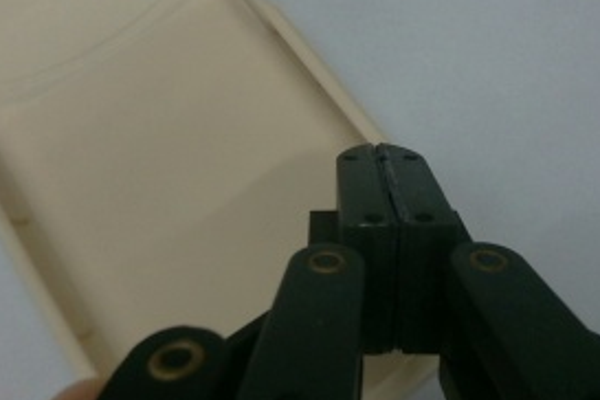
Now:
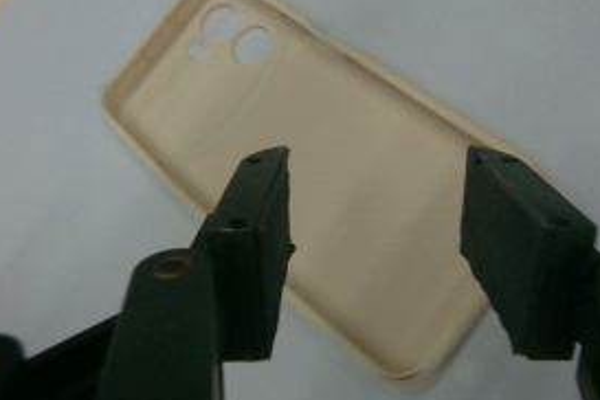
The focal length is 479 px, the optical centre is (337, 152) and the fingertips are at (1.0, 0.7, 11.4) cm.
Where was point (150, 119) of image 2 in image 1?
out of view
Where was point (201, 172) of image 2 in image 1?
[10, 118]
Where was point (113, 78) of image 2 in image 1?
out of view
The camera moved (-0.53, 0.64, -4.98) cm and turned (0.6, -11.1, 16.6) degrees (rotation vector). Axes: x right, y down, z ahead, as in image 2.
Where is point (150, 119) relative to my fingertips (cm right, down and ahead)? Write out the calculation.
In image 1: out of view, so can't triangulate
Depth ≈ 20.0 cm
Right of the camera = (x − centre x) × depth / focal length = (150 − 337) × 20.0 / 479 = -7.8 cm
Down from the camera = (y − centre y) × depth / focal length = (119 − 152) × 20.0 / 479 = -1.4 cm
Offset = (right, down, depth) − fingertips = (-7.8, -1.4, 20.0) − (1.0, 0.7, 11.4) = (-8.8, -2.1, 8.6) cm
Would the fingertips close on that exact spot? no
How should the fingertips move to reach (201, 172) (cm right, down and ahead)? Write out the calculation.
In image 1: (10, 118)
Lens distortion: small
Without the rotation = (10, 118) rotated by (-0.6, 11.1, -16.6) degrees = (134, 199)
Parallax in x = 134 − 201 = -67 px
Pixels from centre = 134 − 337 = -203 px
Depth = (focal length × move right − pixels from centre × move ahead) / parallax = (479 × (-0.53) − (-203) × (-4.98)) / (-67) = (-253.87 − 1010.94) / (-67) = -1264.81 / (-67) = 18.9 cm
Right of the camera = (x − centre x) × depth / focal length = (201 − 337) × 18.9 / 479 = -5.4 cm
Down from the camera = (y − centre y) × depth / focal length = (172 − 152) × 18.9 / 479 = 0.8 cm
Offset = (right, down, depth) − fingertips = (-5.4, 0.8, 18.9) − (1.0, 0.7, 11.4) = (-6.4, 0.1, 7.5) cm
Would the fingertips close on that exact spot? no
